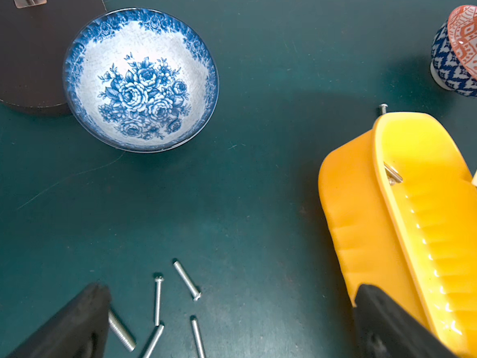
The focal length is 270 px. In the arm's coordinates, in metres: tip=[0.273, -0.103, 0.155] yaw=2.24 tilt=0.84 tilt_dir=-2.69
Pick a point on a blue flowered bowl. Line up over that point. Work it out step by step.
Blue flowered bowl: pixel (140, 79)
Going straight down, the gripper lands at: (194, 272)
Offset right in the image ≈ -0.058 m
Offset up in the image ≈ 0.157 m
Image right, in the arm's axes = (cos(yaw), sin(yaw)) = (cos(2.24), sin(2.24)) = (-0.620, 0.784)
Image up, in the arm's axes = (-sin(yaw), cos(yaw)) = (-0.784, -0.620)
Move = offset right · image right + offset up · image up = -0.058 · (-0.620, 0.784) + 0.157 · (-0.784, -0.620) = (-0.087, -0.143) m
New position = tip + move = (0.273, -0.103) + (-0.087, -0.143) = (0.186, -0.246) m
Distance to move = √((-0.087)² + (-0.143)²) = 0.167 m
Lined up to begin with (within 0.02 m)? 0.167 ≥ 0.02, so no
